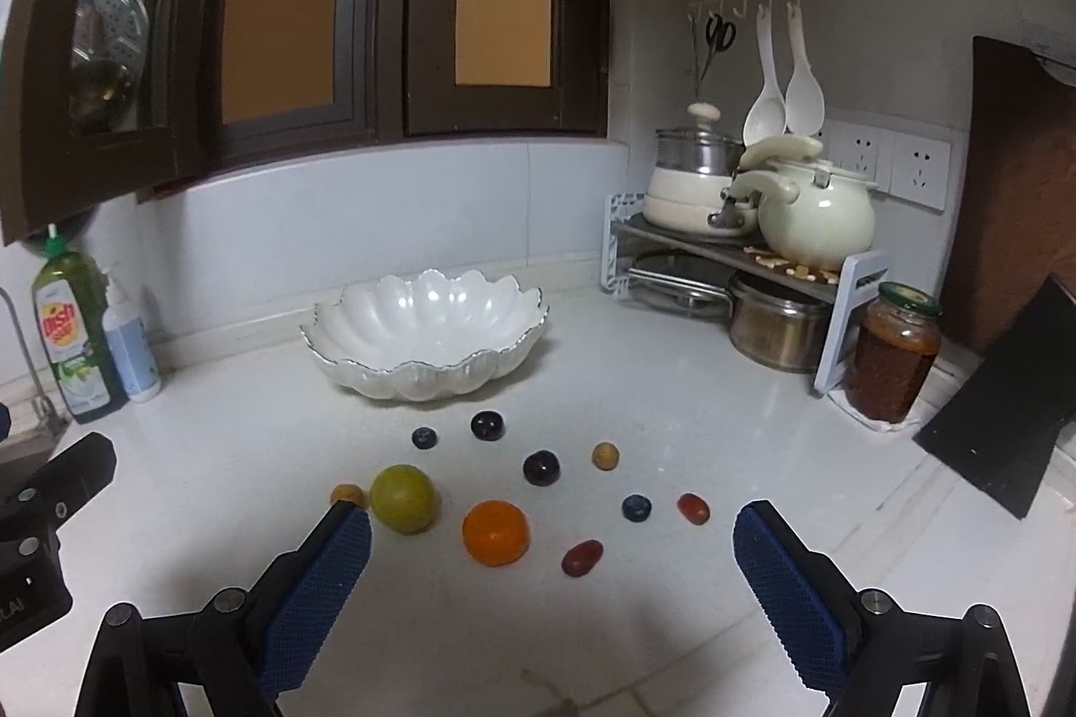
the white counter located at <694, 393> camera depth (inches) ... 19.1
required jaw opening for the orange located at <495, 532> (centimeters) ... 4.5
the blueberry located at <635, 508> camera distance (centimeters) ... 32.2
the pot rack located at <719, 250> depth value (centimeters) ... 54.5
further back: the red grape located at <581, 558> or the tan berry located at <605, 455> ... tan berry
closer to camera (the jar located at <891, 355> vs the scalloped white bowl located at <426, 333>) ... jar
